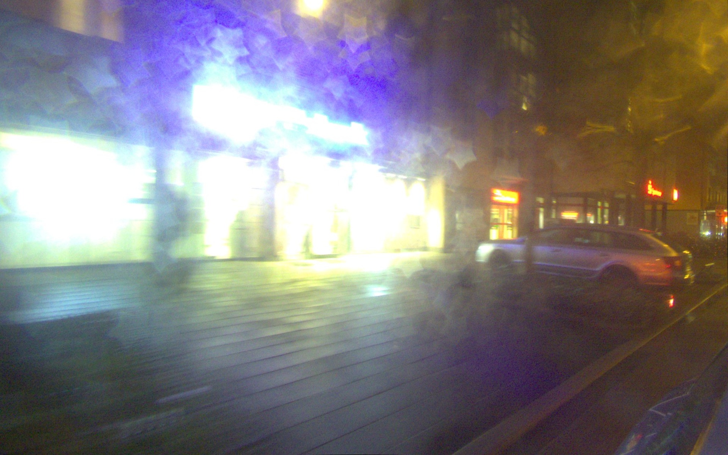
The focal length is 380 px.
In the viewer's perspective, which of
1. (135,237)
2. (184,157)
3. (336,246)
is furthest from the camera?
(336,246)

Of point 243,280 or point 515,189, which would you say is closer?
point 243,280

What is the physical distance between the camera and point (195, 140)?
9.33 meters

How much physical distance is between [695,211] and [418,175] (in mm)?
41497

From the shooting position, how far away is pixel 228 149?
8831mm

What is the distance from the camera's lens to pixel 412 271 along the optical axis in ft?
31.4

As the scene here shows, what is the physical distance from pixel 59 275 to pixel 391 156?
10450mm

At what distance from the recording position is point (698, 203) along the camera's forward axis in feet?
129

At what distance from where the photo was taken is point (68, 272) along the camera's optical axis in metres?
7.64

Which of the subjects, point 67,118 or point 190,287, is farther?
point 67,118

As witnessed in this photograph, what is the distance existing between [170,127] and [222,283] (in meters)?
4.49

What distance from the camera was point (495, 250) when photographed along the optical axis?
34.1 ft

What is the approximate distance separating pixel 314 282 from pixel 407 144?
862 centimetres

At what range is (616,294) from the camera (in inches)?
251

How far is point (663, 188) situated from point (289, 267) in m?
29.4

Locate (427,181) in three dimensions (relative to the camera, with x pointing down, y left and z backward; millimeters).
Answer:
(-1621, -2812, -15393)

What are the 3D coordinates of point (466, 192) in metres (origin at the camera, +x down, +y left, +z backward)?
(-1.25, -4.59, -16.11)

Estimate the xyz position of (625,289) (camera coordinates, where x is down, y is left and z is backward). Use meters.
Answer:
(1.13, -4.75, -6.69)

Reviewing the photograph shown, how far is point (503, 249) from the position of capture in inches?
407

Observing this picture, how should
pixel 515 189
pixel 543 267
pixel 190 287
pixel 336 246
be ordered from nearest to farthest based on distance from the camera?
pixel 190 287 → pixel 543 267 → pixel 336 246 → pixel 515 189

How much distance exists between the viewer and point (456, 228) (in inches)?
731

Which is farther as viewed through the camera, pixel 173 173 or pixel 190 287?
pixel 173 173

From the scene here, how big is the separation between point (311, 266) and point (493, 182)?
12.6 m
